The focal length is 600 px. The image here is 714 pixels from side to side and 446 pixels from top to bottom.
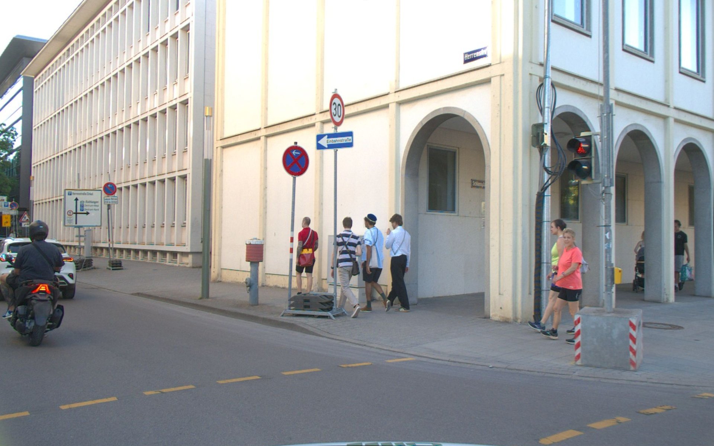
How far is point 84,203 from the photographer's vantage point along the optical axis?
87.4 ft

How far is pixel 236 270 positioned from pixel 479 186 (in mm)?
8020

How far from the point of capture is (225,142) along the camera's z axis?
19017 mm

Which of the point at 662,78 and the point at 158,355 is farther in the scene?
the point at 662,78

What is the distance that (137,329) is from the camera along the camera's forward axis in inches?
404

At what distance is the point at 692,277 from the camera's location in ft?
54.1

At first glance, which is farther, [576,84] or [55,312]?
[576,84]

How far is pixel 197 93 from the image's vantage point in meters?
26.2

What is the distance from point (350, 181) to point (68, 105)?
122 feet

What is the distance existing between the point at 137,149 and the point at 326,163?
21034 millimetres

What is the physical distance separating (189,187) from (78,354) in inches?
754

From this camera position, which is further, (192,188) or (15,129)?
(15,129)

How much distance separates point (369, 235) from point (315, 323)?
6.40 ft

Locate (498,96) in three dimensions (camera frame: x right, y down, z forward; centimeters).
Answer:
(240, -206, 1059)

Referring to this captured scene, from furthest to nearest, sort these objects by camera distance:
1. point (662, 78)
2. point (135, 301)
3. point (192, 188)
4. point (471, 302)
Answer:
point (192, 188)
point (135, 301)
point (662, 78)
point (471, 302)

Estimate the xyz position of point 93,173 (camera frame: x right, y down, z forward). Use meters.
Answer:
(-18.22, -2.96, 40.58)

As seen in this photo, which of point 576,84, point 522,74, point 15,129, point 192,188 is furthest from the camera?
point 15,129

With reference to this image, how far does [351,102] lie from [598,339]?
27.4ft

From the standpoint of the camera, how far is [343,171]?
565 inches

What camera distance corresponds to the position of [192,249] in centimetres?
2590

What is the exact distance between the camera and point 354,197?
14.0 meters

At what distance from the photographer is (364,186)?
541 inches

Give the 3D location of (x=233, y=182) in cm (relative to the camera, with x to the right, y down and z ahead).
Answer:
(-404, -109, 1873)
